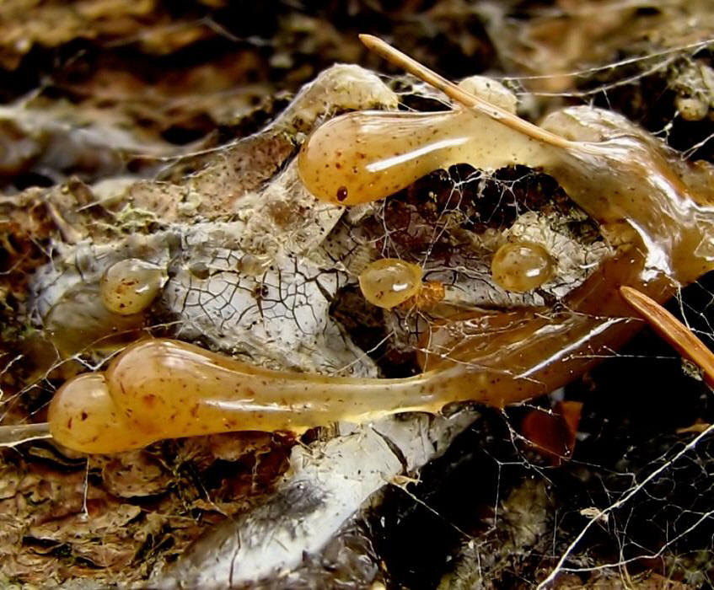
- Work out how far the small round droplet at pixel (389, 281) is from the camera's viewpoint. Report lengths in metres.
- The depth is 0.081 metres.
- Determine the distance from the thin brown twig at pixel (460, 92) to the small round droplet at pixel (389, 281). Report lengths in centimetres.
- Roughly 1.3 centimetres in a straight line.
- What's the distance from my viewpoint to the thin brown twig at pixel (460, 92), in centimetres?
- Approximately 8.1 centimetres.
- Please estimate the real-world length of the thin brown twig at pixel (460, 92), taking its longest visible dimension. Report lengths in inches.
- Roughly 0.6 inches.
